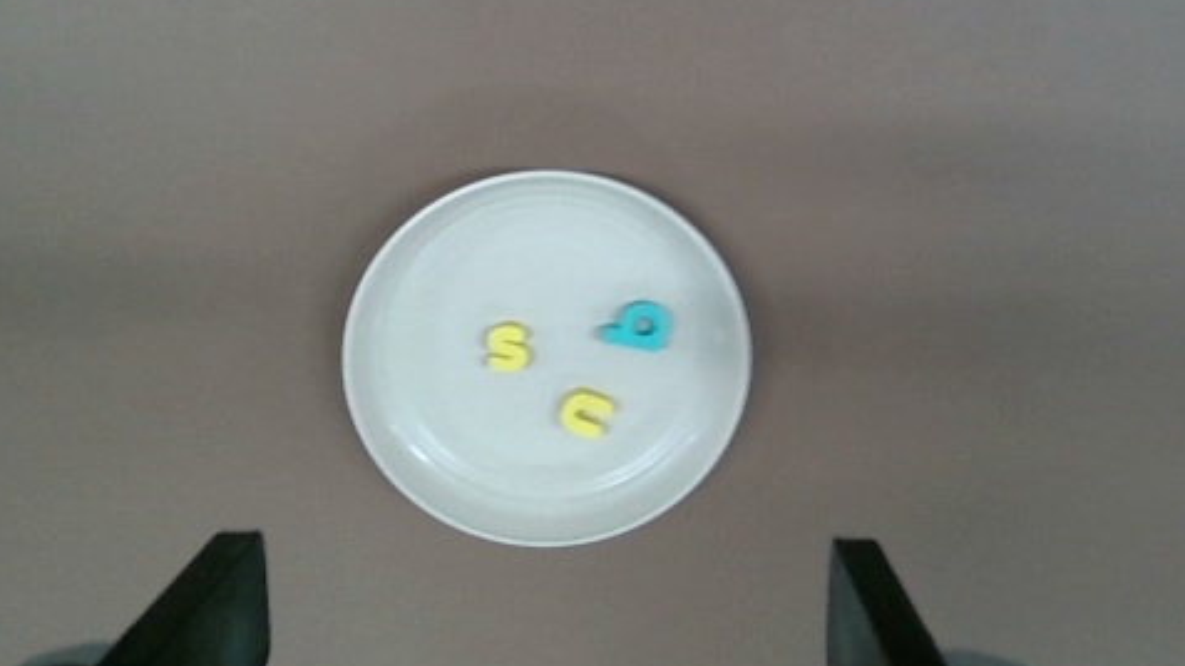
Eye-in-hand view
Question: The plate: how wide, in inches?
Answer: 7.8 in

Question: Looking at this photo, what's the depth of the plate, in inches?
Answer: 19.2 in

